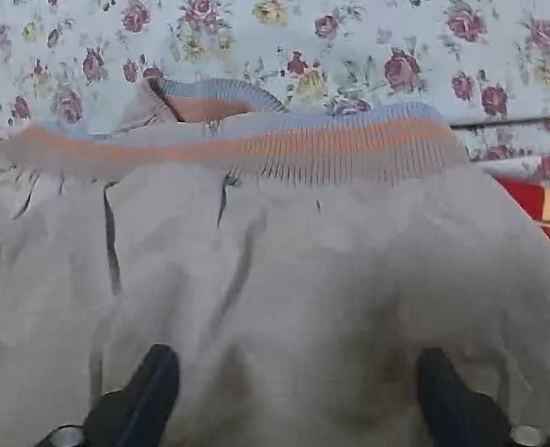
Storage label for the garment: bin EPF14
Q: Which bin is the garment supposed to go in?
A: Bin EPF14
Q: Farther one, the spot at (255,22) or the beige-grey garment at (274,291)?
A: The spot at (255,22)
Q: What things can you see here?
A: A garment, floral fabric, gripper fingers, and something red and yellow
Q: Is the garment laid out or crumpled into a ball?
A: Laid out, slightly wrinkled
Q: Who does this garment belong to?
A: I can't tell from the photo who owns it.
